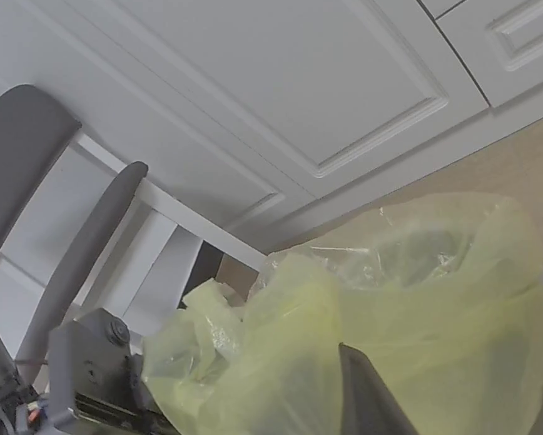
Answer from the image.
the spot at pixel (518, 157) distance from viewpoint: 43 centimeters
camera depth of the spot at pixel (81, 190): 96 centimeters
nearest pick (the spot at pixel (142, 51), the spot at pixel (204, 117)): the spot at pixel (142, 51)
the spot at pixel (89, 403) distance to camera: 12 centimeters
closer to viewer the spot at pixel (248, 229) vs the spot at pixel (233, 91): the spot at pixel (233, 91)
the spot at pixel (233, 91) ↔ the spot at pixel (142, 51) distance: 18 centimeters
